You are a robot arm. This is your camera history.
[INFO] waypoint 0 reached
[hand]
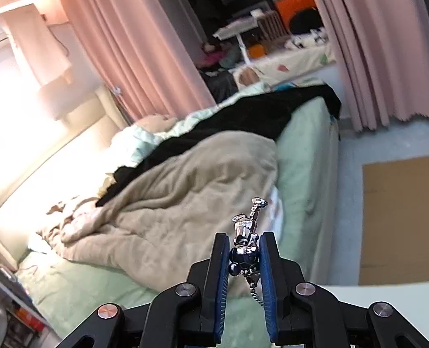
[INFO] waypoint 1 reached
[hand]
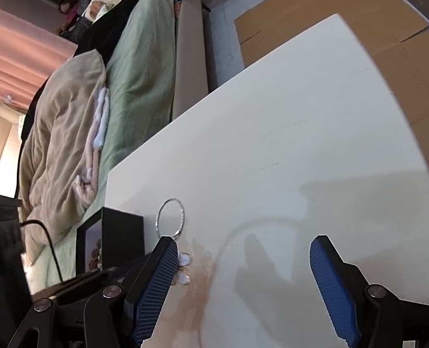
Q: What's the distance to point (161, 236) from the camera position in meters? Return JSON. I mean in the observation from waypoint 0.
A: {"estimate_m": 0.77}
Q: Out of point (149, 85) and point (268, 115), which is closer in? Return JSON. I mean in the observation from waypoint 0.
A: {"estimate": "point (268, 115)"}
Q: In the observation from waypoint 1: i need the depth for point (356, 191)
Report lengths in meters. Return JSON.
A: {"estimate_m": 0.15}
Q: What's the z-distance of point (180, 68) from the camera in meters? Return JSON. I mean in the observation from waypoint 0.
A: {"estimate_m": 1.85}
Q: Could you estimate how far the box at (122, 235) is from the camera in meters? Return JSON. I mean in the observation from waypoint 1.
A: {"estimate_m": 0.29}
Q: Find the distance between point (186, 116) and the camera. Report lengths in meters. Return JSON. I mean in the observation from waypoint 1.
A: {"estimate_m": 0.32}
